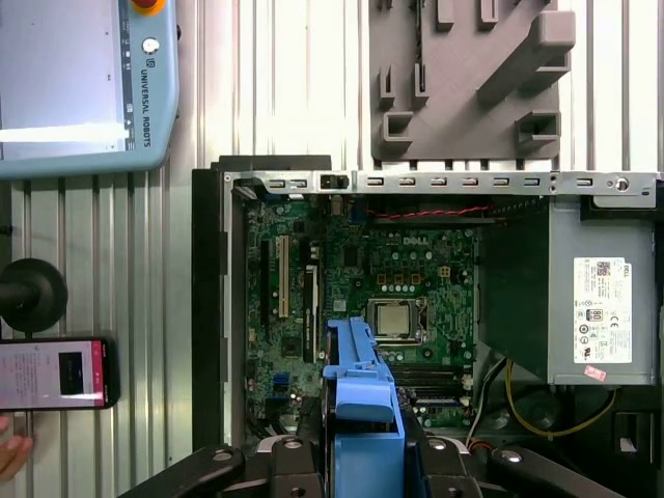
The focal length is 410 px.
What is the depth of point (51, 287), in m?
0.45
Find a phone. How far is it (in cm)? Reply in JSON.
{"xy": [51, 375], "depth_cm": 44.7}
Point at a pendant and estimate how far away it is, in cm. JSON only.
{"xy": [84, 84], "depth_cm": 43.0}
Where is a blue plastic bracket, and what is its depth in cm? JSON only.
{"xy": [359, 391], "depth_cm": 12.8}
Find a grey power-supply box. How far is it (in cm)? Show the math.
Location: (602, 300)
Edge pixels: (568, 200), (568, 384)
Size in pixels = 384 - 200 = 184 px
True size ≈ 13.5 cm
Distance = focal length · true size / size in pixels = 410 · 13.5 / 184 = 30.1 cm
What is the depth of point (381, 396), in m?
0.13
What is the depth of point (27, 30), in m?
0.43
